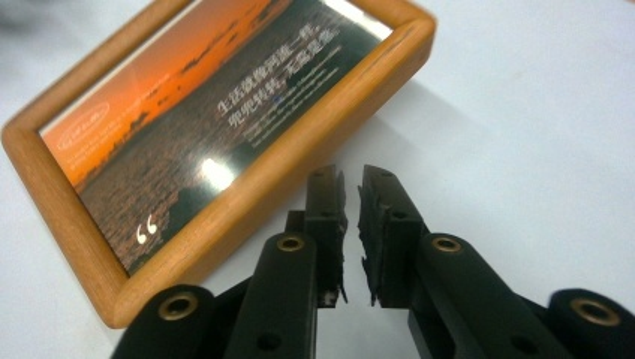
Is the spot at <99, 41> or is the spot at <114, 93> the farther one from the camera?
The spot at <99, 41>, by depth.
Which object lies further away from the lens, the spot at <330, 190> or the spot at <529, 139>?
The spot at <529, 139> is deeper.
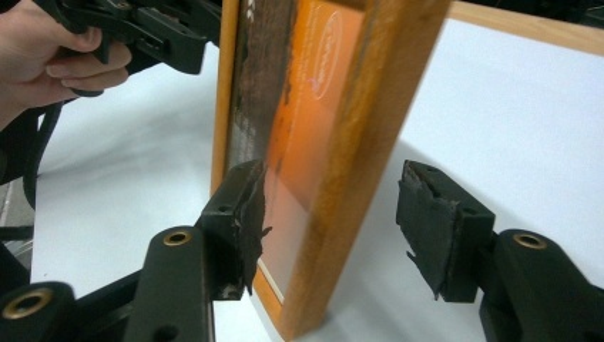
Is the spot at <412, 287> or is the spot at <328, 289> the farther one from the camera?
The spot at <412, 287>, by depth.
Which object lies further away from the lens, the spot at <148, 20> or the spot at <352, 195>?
The spot at <148, 20> is deeper.
